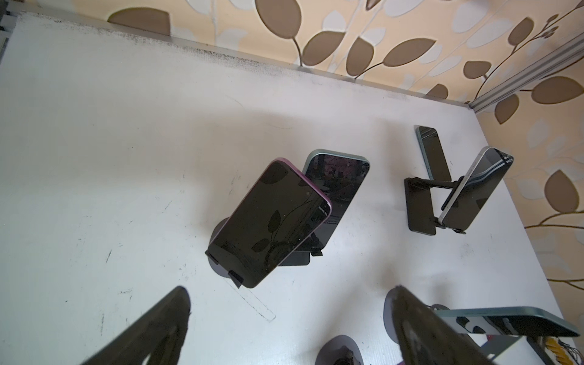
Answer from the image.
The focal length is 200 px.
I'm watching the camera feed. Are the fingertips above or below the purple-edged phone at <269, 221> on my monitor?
In the photo, the fingertips are below the purple-edged phone at <269, 221>.
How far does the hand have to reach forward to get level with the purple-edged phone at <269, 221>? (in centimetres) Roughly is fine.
Roughly 10 cm.
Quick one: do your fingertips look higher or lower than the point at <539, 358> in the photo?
In the photo, the fingertips appear higher than the point at <539, 358>.
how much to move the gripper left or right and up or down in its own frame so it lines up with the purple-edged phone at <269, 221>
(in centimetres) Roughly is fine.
It's 2 cm left and 4 cm down in the gripper's frame.
